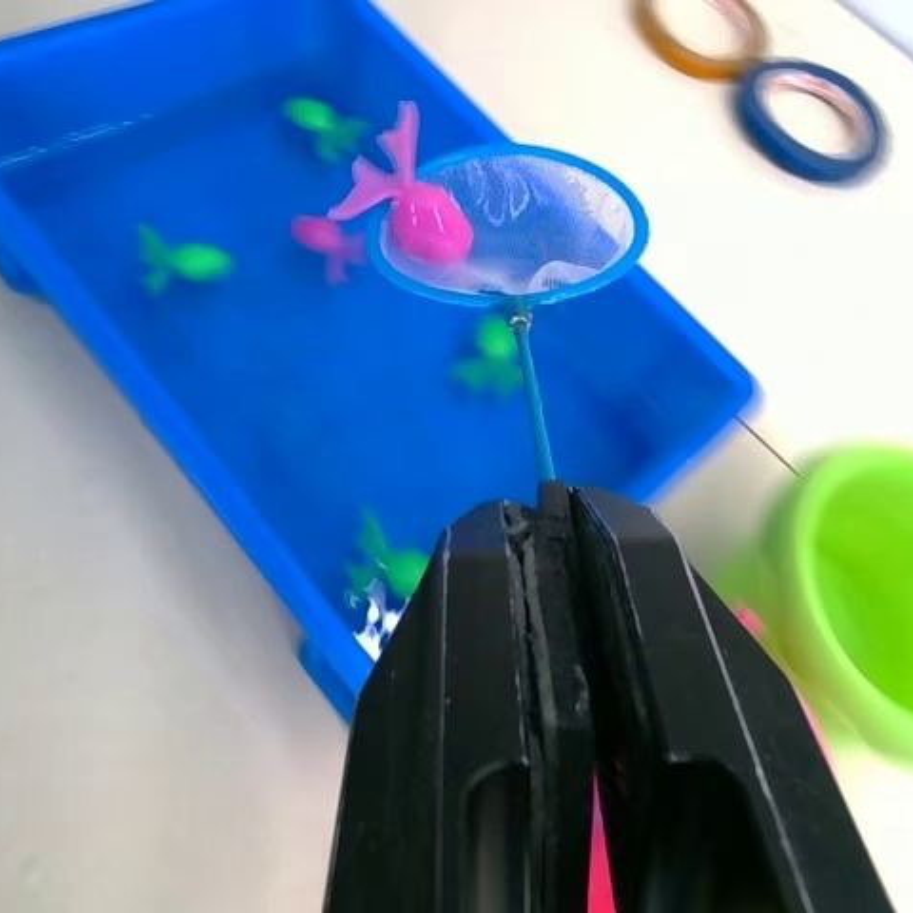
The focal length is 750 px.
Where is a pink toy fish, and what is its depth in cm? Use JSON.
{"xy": [430, 229], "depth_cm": 20.6}
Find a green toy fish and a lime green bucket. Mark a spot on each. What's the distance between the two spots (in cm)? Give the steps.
Green toy fish: at (337, 134), depth ~ 36.7 cm
Lime green bucket: at (908, 600), depth ~ 30.1 cm
Difference in the image plane ~ 32.9 cm
Depth difference = 36.7 - 30.1 = 6.6 cm
Total distance = sqrt(difference in the image plane**2 + depth difference**2) = sqrt(32.9**2 + 6.6**2) = 33.6 cm
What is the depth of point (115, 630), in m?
0.271
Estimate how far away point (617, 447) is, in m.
0.332
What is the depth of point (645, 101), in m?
0.467
